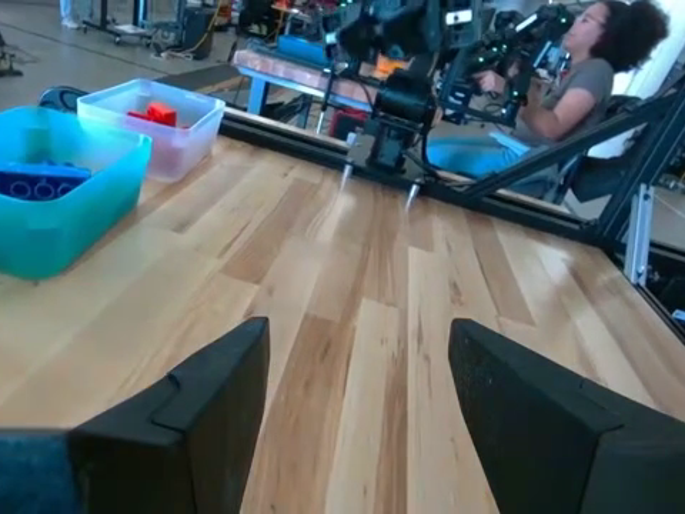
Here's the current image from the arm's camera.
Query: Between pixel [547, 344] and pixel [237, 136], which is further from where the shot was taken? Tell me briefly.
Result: Of pixel [237, 136] and pixel [547, 344], the more distant from the viewpoint is pixel [237, 136].
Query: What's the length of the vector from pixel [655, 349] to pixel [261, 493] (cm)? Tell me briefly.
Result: The distance from pixel [655, 349] to pixel [261, 493] is 44.9 cm.
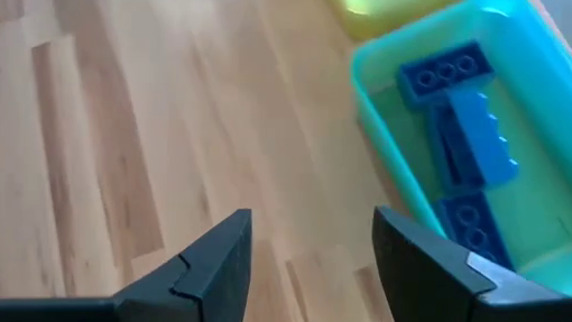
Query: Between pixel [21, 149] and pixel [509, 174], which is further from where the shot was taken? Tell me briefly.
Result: Of pixel [509, 174] and pixel [21, 149], the more distant from the viewpoint is pixel [21, 149].
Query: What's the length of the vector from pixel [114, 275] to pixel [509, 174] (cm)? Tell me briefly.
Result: The distance from pixel [114, 275] to pixel [509, 174] is 29.7 cm.
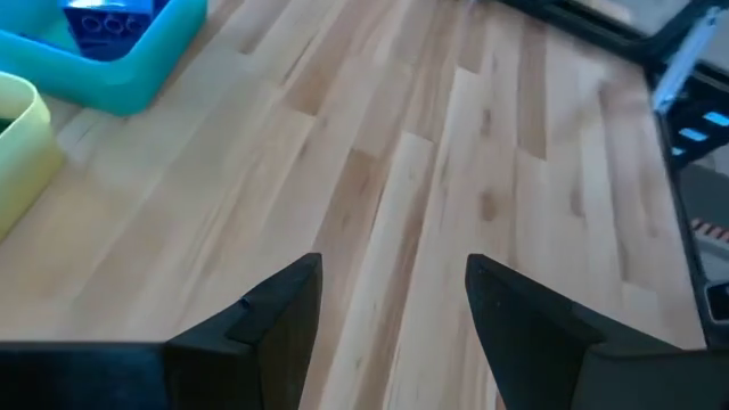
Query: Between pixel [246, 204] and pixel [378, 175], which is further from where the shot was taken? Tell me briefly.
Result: Of pixel [378, 175] and pixel [246, 204], the more distant from the viewpoint is pixel [378, 175].
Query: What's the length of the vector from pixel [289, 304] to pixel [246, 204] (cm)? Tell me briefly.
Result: The distance from pixel [289, 304] to pixel [246, 204] is 24.9 cm.
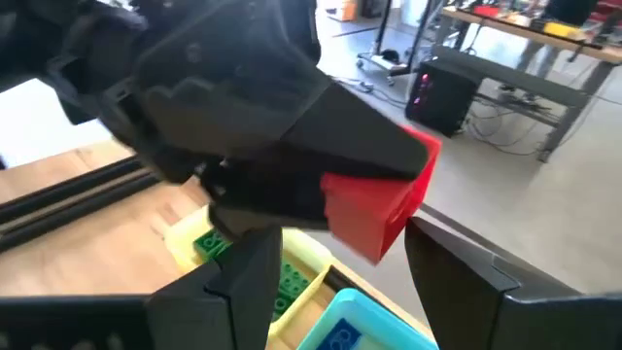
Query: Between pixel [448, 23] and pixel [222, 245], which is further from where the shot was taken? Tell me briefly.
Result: Of pixel [222, 245] and pixel [448, 23], the more distant from the viewpoint is pixel [448, 23].
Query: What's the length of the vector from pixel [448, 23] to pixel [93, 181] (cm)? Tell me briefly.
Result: The distance from pixel [448, 23] to pixel [93, 181] is 304.2 cm.
